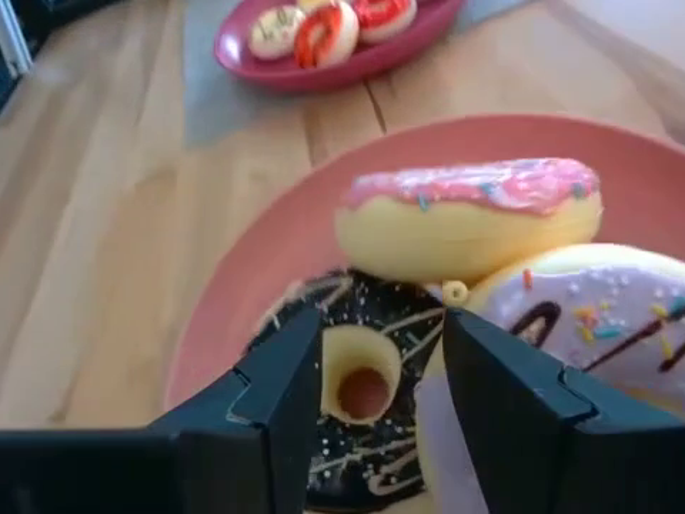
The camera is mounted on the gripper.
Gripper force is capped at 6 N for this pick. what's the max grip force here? 6 N
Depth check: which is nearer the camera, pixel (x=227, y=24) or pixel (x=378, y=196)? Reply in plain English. Between pixel (x=227, y=24) and pixel (x=378, y=196), the lens is nearest to pixel (x=378, y=196).
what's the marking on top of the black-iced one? light zigzag drizzle and tiny pale dots
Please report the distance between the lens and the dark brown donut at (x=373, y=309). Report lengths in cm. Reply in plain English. In camera coordinates, the dark brown donut at (x=373, y=309) has a depth of 14.9 cm.
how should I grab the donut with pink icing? gently by the sides, avoid squashing it
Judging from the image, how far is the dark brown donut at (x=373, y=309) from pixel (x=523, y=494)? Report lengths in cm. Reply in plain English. Taking depth into account, the dark brown donut at (x=373, y=309) and pixel (x=523, y=494) are 8.2 cm apart.
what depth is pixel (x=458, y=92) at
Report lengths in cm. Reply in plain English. In camera coordinates, pixel (x=458, y=92) has a depth of 25.8 cm.
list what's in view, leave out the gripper donuts, two plates, wooden table, grey mat
